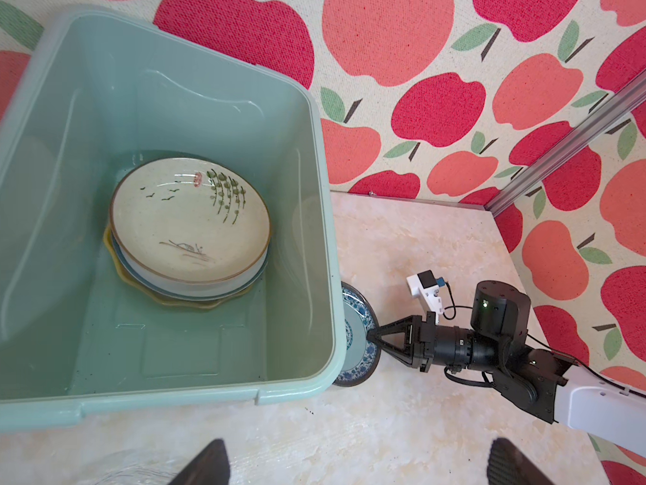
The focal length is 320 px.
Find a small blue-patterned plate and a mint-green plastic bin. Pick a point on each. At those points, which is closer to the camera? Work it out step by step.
Small blue-patterned plate: at (362, 354), depth: about 49.7 cm
Mint-green plastic bin: at (44, 344), depth: about 27.5 cm
Comparison: 27.5 < 49.7
Closer to the camera: mint-green plastic bin
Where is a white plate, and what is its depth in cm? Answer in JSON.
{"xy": [191, 227], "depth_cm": 41.9}
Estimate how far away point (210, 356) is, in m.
0.40
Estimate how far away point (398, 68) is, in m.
0.47
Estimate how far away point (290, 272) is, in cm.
39.1
